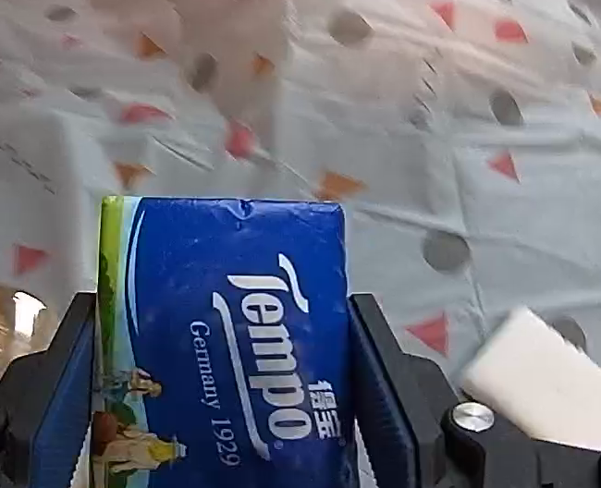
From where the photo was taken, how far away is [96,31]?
1.683 ft

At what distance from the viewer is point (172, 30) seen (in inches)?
19.11

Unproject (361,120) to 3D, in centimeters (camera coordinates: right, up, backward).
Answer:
(4.2, 8.2, -37.6)

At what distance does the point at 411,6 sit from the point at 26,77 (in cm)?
34.0

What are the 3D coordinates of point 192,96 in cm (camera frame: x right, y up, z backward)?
(-8.6, 11.8, -43.9)

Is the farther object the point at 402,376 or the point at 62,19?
the point at 62,19

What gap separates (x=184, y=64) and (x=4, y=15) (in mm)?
224

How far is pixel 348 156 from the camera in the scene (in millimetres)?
370

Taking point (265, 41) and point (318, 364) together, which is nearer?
point (318, 364)

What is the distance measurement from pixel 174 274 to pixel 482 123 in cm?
35.1

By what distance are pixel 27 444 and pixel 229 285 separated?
48 millimetres

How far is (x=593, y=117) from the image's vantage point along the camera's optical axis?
420 millimetres

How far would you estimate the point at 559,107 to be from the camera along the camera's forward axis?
426 mm

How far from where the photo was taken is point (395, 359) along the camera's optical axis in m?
0.098

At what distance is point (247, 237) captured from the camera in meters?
0.110

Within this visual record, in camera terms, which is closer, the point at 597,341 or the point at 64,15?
the point at 597,341

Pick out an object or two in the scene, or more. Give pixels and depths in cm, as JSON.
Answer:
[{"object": "patterned tablecloth", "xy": [558, 156], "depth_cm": 39.2}, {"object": "white sponge block", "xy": [545, 378], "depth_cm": 28.1}]

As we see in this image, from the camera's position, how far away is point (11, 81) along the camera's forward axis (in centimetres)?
44.4
